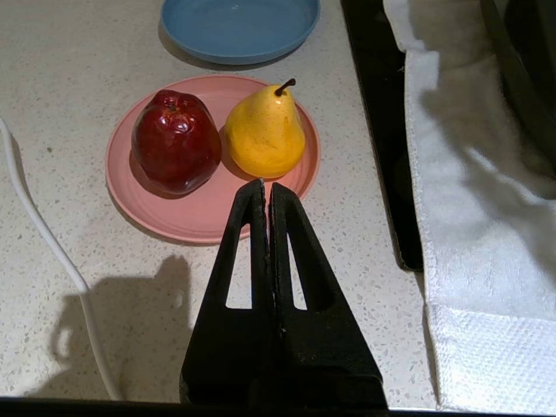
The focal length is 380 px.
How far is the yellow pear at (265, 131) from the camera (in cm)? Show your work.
Real size ≈ 6.4 cm
Endpoints: (226, 139), (302, 125)
Apparent size = sqrt((302 - 226)^2 + (139 - 125)^2) = 77 px
Distance = focal length * real size / apparent size = 380 * 6.4 / 77 = 31.6 cm
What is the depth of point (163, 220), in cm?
32.5
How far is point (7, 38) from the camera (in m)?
0.48
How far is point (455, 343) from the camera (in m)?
0.26
